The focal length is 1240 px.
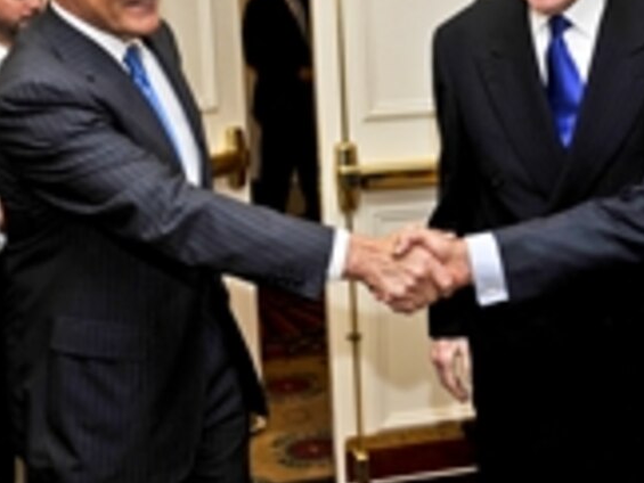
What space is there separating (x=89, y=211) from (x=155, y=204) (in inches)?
4.1

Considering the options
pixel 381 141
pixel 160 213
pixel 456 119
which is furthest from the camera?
pixel 381 141

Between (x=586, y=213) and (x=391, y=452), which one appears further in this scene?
(x=391, y=452)

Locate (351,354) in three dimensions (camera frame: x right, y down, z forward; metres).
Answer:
(0.09, 0.35, 3.84)

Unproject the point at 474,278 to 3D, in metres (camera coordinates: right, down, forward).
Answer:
(0.28, 0.07, 2.25)

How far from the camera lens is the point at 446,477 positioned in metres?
3.96

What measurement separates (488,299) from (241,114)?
1.82 meters

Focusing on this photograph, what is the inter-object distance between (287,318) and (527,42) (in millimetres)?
3833

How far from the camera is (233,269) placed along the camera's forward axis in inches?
81.0

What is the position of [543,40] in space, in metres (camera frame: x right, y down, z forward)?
(0.42, -0.38, 2.30)

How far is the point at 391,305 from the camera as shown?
232cm

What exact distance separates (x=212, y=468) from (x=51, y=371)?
0.35 m

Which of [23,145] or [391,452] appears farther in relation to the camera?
[391,452]

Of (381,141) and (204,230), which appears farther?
(381,141)

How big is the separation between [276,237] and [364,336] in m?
1.79

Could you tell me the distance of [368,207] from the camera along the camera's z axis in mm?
3786

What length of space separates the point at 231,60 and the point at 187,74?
0.22m

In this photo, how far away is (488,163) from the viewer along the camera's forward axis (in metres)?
2.31

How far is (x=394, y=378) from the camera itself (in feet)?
12.8

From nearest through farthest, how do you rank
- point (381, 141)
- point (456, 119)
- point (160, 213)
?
point (160, 213) < point (456, 119) < point (381, 141)

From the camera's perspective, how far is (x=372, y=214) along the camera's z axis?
379cm

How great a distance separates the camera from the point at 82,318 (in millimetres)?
2011

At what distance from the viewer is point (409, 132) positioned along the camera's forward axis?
3.77 meters
